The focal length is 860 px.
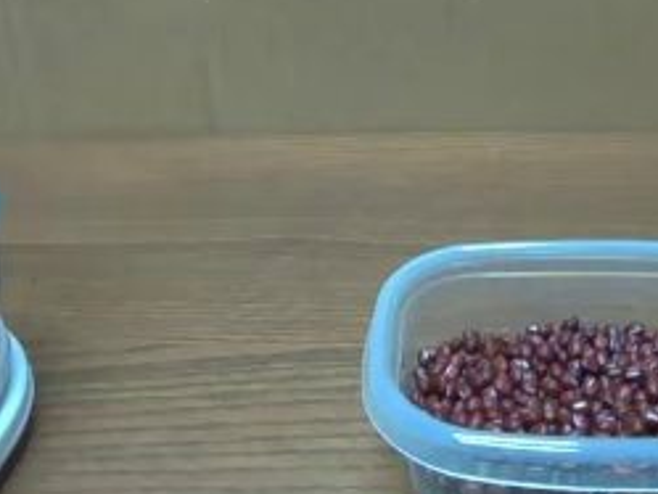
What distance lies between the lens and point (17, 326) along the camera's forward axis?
0.452 m

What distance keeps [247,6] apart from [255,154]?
0.107 m

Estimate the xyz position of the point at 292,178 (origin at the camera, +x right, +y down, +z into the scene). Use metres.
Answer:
(-0.024, -0.047, 0.581)

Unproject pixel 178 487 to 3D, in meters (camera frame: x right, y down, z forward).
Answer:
(-0.059, 0.093, 0.352)

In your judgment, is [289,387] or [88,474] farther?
[289,387]

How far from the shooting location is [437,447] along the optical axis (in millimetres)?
263

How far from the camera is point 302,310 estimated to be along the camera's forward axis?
1.468ft

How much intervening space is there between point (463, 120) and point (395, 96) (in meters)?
0.054

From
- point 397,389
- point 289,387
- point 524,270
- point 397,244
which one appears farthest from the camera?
point 397,244

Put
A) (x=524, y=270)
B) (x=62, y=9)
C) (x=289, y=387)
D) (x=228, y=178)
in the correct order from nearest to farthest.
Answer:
(x=524, y=270)
(x=289, y=387)
(x=228, y=178)
(x=62, y=9)

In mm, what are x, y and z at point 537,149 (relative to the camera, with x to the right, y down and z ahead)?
(147, -69, 596)

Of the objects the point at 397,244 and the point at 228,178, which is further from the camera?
the point at 228,178

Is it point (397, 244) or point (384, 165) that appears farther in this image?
point (384, 165)

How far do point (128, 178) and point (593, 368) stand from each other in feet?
1.235

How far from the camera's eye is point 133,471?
360mm

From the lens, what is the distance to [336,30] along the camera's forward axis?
607mm

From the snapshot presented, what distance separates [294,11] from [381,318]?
1.156 ft

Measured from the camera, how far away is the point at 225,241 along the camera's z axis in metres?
0.512

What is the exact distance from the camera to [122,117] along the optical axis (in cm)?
66.2

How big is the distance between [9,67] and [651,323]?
1.680ft

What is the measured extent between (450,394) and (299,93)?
1.187 feet

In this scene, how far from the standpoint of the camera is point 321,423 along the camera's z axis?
376mm

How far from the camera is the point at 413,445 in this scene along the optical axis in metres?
0.267
